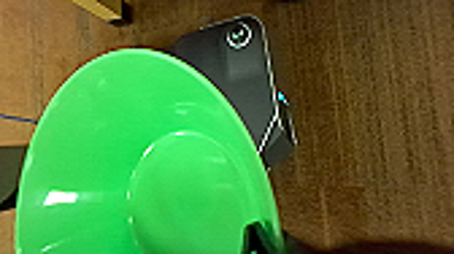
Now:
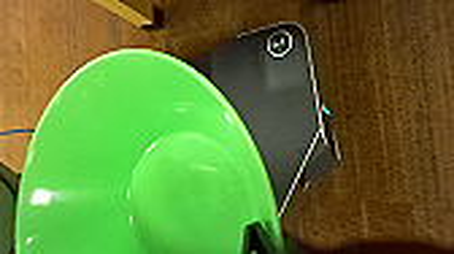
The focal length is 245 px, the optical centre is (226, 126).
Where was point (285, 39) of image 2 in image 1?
[243, 31]
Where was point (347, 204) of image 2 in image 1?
[307, 190]
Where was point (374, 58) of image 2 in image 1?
[329, 53]
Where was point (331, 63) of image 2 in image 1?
[291, 58]
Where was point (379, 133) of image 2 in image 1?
[335, 123]
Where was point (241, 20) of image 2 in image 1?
[208, 17]
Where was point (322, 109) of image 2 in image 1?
[279, 98]
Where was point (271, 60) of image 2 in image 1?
[231, 52]
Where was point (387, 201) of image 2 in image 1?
[343, 186]
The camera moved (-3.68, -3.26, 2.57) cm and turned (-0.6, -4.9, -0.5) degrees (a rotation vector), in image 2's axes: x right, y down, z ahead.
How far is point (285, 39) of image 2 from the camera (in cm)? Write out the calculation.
Same point in image 1: (243, 31)
Lens distortion: small
With the camera's turn undone = (243, 31) rotated by (0.6, 4.9, 0.5) degrees = (265, 27)
Parallax in x = 265 - 285 = -20 px
Pixels from centre = 265 - 226 = 39 px
Depth = (focal length * move right - pixels from centre * move ahead) / parallax = (245 * (-3.68) - 39 * 2.57) / (-20) = (-901.6 - 100.23) / (-20) = -1001.83 / (-20) = 50.1 cm
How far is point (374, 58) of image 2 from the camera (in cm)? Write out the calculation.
Same point in image 1: (329, 53)
Lens distortion: small
With the camera's turn undone = (329, 53) rotated by (0.6, 4.9, 0.5) degrees = (356, 48)
Parallax in x = 356 - 374 = -18 px
Pixels from centre = 356 - 226 = 130 px
Depth = (focal length * move right - pixels from centre * move ahead) / parallax = (245 * (-3.68) - 130 * 2.57) / (-18) = (-901.6 - 334.1) / (-18) = -1235.7 / (-18) = 68.7 cm
